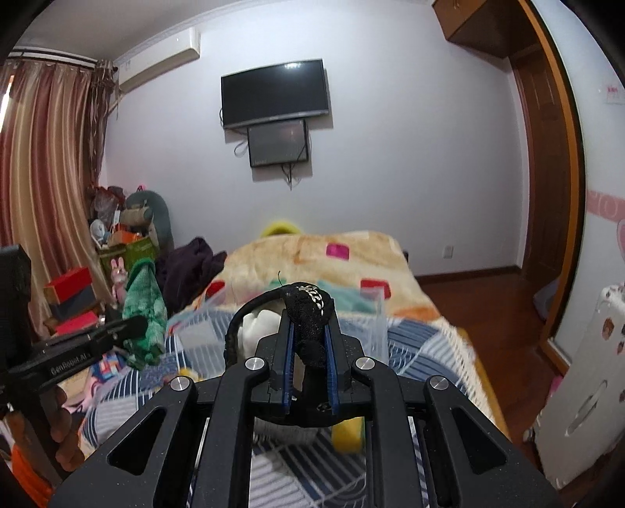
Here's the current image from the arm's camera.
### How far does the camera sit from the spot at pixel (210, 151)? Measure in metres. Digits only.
1.53

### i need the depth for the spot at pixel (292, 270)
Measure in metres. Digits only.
0.79

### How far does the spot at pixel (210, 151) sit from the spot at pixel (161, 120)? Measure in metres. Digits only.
0.59

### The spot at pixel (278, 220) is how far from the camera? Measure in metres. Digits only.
1.67

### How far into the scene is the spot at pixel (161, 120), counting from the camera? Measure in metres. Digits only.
1.45

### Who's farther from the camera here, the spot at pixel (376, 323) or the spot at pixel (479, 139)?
spot at pixel (479, 139)

